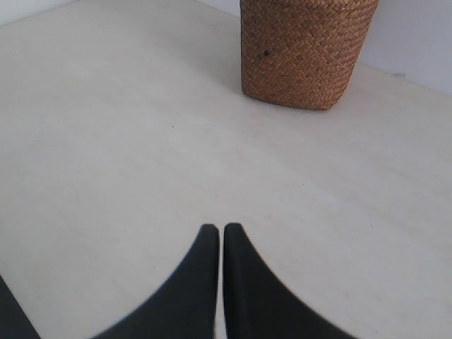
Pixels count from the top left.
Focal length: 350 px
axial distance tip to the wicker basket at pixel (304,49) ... 16 inches
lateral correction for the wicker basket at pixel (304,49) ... Right
